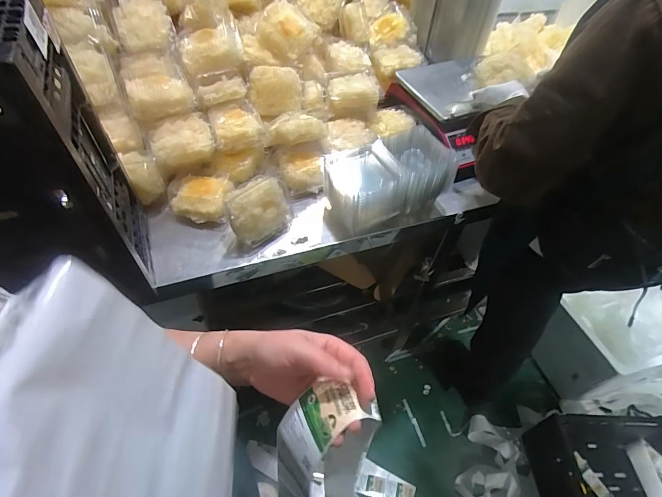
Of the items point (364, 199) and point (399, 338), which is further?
point (399, 338)

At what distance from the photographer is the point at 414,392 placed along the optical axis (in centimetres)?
133.3

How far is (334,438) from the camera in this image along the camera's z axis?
28.0cm

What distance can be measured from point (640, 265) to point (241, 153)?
2.408ft

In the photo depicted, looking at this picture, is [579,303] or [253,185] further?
[579,303]

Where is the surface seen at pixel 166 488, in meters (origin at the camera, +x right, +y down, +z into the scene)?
(-0.099, 0.144, 0.223)

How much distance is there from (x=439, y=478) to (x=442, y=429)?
15.2 cm

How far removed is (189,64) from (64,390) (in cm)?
77.6

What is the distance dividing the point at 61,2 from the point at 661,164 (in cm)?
101.6

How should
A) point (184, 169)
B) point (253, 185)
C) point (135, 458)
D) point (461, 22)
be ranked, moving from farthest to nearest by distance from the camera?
1. point (461, 22)
2. point (184, 169)
3. point (253, 185)
4. point (135, 458)

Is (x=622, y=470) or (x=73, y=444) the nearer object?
(x=73, y=444)

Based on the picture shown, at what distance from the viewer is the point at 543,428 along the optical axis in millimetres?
1185

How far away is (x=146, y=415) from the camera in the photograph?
22.0cm

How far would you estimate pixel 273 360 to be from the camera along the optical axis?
1.030 ft

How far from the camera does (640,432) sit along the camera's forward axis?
118.4cm

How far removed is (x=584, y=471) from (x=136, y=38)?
170.7 cm

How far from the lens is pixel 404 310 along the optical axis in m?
1.325

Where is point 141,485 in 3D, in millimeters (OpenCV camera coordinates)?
(-105, 131, 205)

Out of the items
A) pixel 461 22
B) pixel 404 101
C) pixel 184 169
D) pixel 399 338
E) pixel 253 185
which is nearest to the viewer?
pixel 253 185

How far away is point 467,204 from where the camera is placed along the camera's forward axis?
0.829m

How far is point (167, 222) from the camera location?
751 millimetres

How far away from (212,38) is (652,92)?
29.24 inches

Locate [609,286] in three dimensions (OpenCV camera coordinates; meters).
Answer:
(0.559, 0.076, 0.749)
